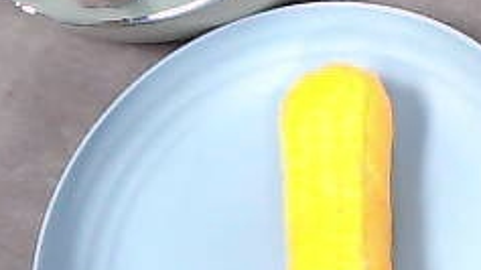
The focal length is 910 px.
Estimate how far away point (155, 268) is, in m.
0.360
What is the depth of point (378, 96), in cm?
33.0
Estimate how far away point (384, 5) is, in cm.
38.8
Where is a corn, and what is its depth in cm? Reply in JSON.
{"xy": [335, 112], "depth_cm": 32.3}
